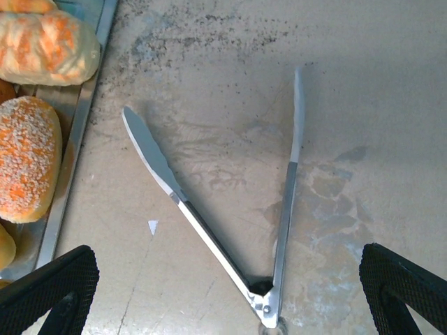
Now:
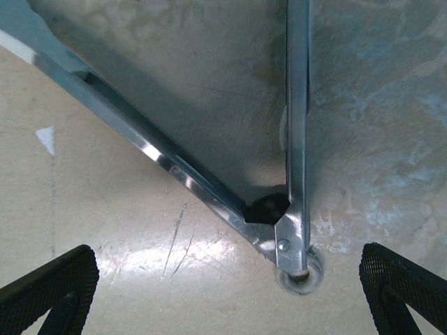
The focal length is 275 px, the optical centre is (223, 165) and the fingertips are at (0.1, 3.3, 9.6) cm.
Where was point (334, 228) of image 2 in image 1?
[296, 309]
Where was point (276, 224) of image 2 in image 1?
[264, 296]
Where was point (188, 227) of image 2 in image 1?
[215, 292]
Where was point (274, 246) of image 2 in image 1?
[262, 309]
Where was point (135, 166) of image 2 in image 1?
[195, 250]
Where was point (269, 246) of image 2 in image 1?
[259, 308]
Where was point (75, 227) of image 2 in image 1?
[151, 278]
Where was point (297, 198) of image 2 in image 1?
[277, 282]
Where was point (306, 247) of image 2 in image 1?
[279, 314]
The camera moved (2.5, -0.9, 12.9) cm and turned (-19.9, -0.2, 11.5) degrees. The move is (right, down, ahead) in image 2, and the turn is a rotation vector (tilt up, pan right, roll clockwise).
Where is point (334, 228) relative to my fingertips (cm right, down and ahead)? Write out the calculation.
Match in image 1: (296, 309)
Lens distortion: small
Corrected for the turn = (296, 309) rotated by (19.9, 0.2, -11.5) degrees = (305, 188)
Parallax in y = 188 - 228 = -40 px
Pixels from centre = 188 - 165 = 23 px
Depth = (focal length * move down - pixels from centre * move ahead) / parallax = (275 * (-0.9) - 23 * 12.9) / (-40) = (-247.5 - 296.7) / (-40) = -544.2 / (-40) = 13.6 cm
Right of the camera = (x - centre x) * depth / focal length = (334 - 223) * 13.6 / 275 = 5.5 cm
Down from the camera = (y - centre y) * depth / focal length = (228 - 165) * 13.6 / 275 = 3.1 cm
Offset = (right, down, depth) - fingertips = (5.5, 3.1, 13.6) - (0.1, 3.3, 9.6) = (5.4, -0.2, 4.0) cm
Would closing now pinch that exact spot? no
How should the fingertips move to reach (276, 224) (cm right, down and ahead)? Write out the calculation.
Match in image 1: (264, 296)
Lens distortion: small
Corrected for the turn = (264, 296) rotated by (19.9, 0.2, -11.5) degrees = (275, 183)
Parallax in y = 183 - 224 = -41 px
Pixels from centre = 183 - 165 = 18 px
Depth = (focal length * move down - pixels from centre * move ahead) / parallax = (275 * (-0.9) - 18 * 12.9) / (-41) = (-247.5 - 232.2) / (-41) = -479.7 / (-41) = 11.7 cm
Right of the camera = (x - centre x) * depth / focal length = (276 - 223) * 11.7 / 275 = 2.3 cm
Down from the camera = (y - centre y) * depth / focal length = (224 - 165) * 11.7 / 275 = 2.5 cm
Offset = (right, down, depth) - fingertips = (2.3, 2.5, 11.7) - (0.1, 3.3, 9.6) = (2.2, -0.8, 2.1) cm
Would closing now pinch that exact spot? no
